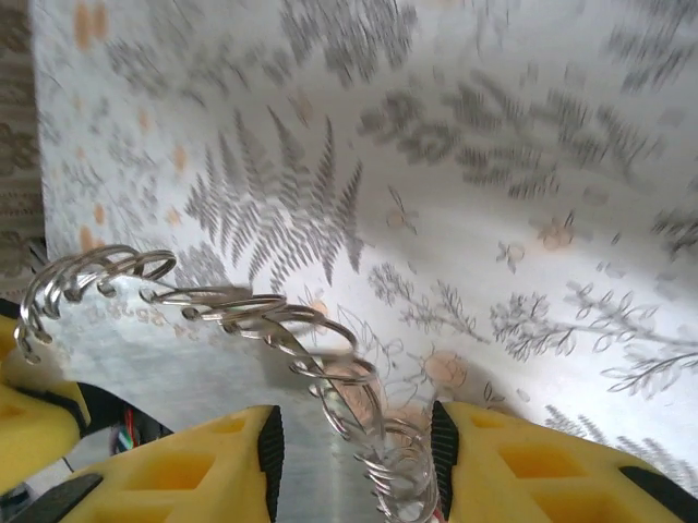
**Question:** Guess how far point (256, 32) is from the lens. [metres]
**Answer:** 0.221 m

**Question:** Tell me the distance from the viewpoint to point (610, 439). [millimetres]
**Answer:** 137 mm

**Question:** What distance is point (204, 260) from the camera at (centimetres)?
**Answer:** 28.7 cm

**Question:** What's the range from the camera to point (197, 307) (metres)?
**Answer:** 0.092 m

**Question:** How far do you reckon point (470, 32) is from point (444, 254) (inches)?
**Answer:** 3.2 in

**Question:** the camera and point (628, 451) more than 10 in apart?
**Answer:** no

